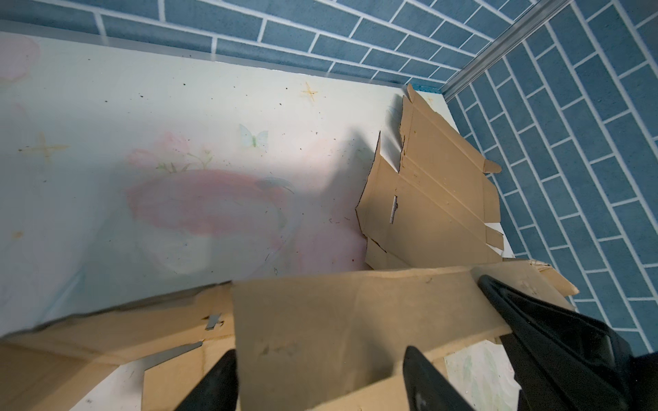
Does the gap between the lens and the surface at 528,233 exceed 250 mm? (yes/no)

Yes.

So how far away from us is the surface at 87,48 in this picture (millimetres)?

About 248 mm.

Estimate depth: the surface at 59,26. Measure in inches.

Maybe 10.2 in.

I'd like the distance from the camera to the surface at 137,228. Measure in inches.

Looks like 8.9 in.

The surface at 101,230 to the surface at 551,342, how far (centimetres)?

I get 35.3 cm.

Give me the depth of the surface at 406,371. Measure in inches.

Estimated at 3.4 in.

